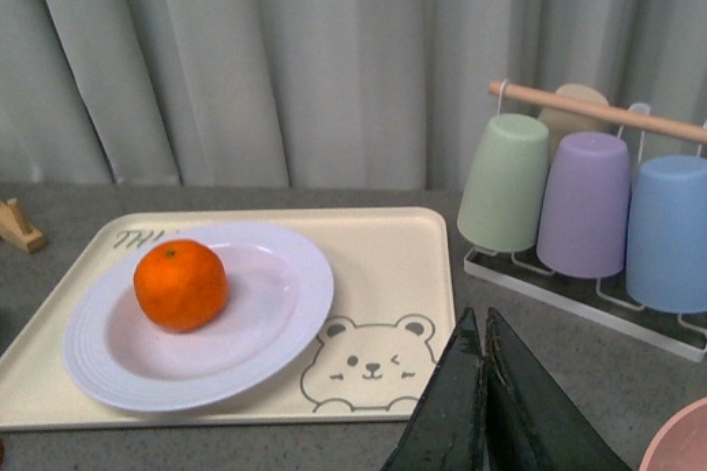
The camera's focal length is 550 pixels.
- hand-cam up/down offset from the gripper axis to the plate at (134, 366): down by 263 mm
- the cup rack at (598, 301) approach depth from the gripper tips: 311 mm
- finger-to-orange at (179, 280) gap: 410 mm
- lateral move to align with the plate at (134, 366): left by 238 mm
- the plate at (134, 366) camera distance: 432 mm
